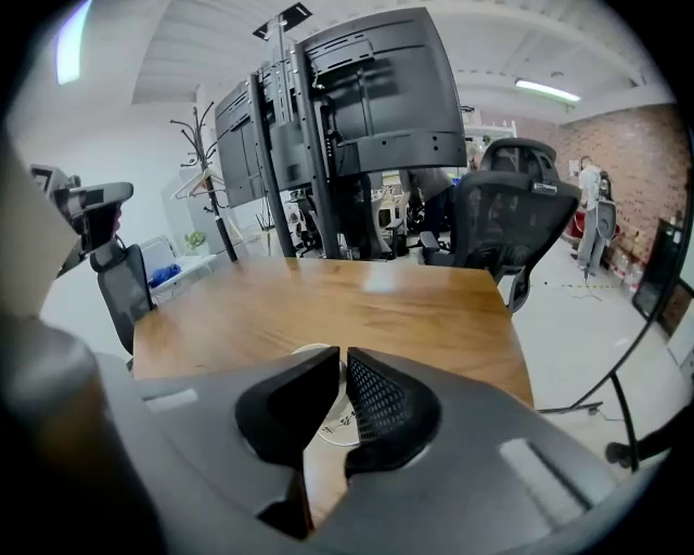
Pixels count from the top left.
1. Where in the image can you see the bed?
not visible
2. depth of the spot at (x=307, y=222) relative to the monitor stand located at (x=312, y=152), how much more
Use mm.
1763
